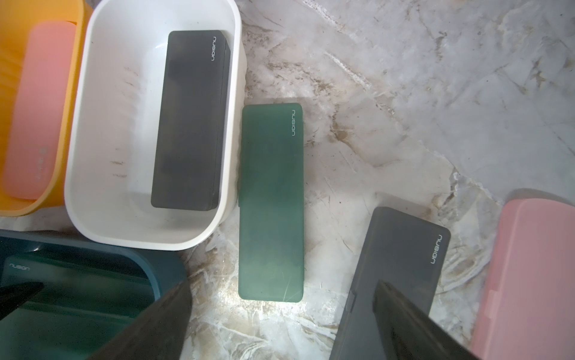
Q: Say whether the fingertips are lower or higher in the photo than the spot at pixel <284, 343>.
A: The fingertips are higher in the photo.
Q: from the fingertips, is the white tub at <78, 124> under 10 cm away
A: no
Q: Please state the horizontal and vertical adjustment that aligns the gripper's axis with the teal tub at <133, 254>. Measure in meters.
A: Aligning the claw with the teal tub at <133, 254> in the tool frame takes 0.136 m to the left and 0.050 m down.
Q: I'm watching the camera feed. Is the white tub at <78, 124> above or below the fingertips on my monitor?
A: In the image, the white tub at <78, 124> is above the fingertips.
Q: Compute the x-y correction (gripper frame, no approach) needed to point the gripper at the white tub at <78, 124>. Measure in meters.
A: Aligning the claw with the white tub at <78, 124> in the gripper's own frame takes 0.205 m to the left and 0.043 m up.
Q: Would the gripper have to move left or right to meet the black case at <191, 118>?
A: Going by the photo, left.
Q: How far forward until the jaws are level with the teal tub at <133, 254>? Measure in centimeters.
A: About 7.0 cm along the axis.
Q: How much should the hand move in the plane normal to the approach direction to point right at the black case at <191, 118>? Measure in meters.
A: Go 0.106 m to the left and 0.043 m up.
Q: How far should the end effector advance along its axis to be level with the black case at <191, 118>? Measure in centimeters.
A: Something like 16.9 cm.
